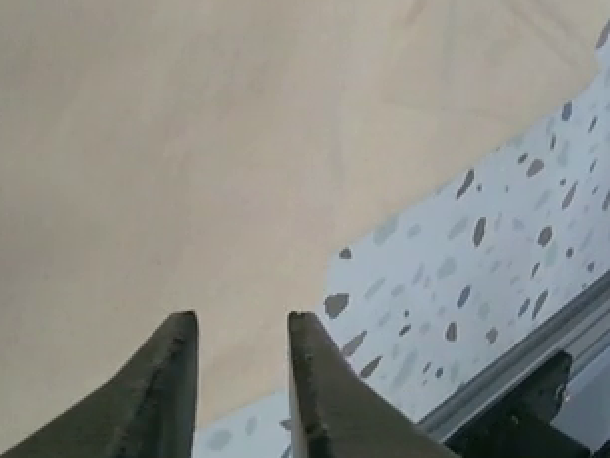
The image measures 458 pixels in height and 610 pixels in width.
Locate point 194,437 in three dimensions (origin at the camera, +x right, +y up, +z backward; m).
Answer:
(-0.012, -0.023, -0.088)

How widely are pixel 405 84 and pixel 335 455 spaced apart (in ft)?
0.981

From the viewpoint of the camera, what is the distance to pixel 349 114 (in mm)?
344

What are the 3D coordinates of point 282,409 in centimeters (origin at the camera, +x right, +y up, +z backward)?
(-0.3, -2.2, -9.6)

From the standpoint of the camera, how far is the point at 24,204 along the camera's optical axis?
24.5cm

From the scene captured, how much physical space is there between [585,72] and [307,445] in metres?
0.466

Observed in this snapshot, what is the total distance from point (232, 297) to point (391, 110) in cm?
11.5

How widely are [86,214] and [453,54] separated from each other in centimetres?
20.7

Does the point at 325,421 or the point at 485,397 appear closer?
the point at 325,421

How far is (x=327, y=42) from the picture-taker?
0.314 metres

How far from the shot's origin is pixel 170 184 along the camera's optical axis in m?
0.285

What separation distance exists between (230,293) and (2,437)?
0.345 ft

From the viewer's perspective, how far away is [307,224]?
1.158 feet

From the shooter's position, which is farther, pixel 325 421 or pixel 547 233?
pixel 547 233

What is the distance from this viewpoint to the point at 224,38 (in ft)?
0.901

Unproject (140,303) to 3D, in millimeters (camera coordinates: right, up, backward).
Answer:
(-63, -28, -298)

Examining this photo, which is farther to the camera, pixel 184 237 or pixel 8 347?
pixel 184 237

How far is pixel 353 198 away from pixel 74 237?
148mm

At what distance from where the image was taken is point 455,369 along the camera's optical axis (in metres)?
0.536

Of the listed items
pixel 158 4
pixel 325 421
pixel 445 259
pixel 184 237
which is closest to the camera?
pixel 325 421

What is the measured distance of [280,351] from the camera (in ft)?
0.392

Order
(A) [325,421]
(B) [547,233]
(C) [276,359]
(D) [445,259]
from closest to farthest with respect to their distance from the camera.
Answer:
(A) [325,421] → (C) [276,359] → (D) [445,259] → (B) [547,233]

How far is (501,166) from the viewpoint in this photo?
0.469m
